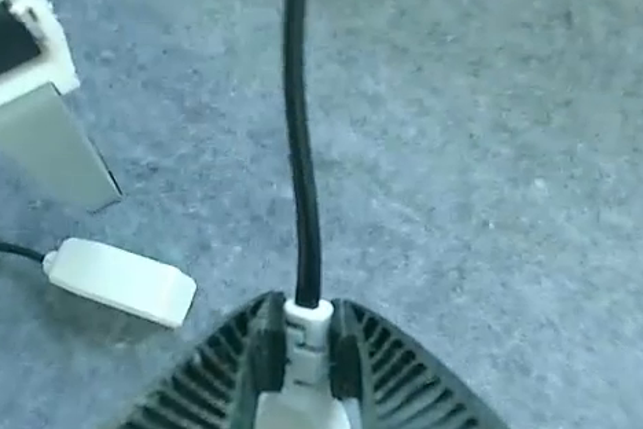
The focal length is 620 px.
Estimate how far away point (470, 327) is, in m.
0.26
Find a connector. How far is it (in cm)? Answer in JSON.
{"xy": [122, 282], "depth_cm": 22.4}
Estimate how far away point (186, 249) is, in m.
0.26
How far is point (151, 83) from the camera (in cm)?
28.9
